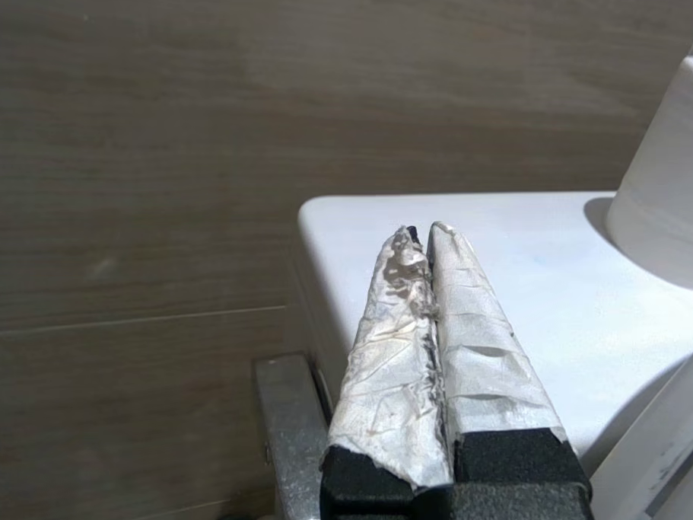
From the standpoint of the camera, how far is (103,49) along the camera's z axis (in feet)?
0.980

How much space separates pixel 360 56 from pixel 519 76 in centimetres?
13.0

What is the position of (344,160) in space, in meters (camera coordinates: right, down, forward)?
(0.000, -0.077, 0.384)

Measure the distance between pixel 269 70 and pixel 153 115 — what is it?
0.081 m

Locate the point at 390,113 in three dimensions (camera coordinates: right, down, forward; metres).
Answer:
(0.034, -0.110, 0.371)

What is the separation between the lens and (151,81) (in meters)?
0.315

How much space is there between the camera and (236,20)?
307 millimetres

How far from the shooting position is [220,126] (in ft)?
1.129

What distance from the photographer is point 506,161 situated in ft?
1.380

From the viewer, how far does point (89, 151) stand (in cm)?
33.1

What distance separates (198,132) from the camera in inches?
13.50

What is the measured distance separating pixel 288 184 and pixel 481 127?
162 millimetres

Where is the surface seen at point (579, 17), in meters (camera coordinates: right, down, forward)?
(0.177, -0.184, 0.362)

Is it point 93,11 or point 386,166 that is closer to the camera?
point 93,11

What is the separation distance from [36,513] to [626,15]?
2.478 ft

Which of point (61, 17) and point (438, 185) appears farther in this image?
point (438, 185)

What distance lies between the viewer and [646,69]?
40.4cm

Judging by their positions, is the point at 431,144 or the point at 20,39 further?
the point at 431,144

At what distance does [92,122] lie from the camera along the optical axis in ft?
1.052

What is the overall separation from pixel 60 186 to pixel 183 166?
8.0 cm

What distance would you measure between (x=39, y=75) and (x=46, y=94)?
0.035 ft
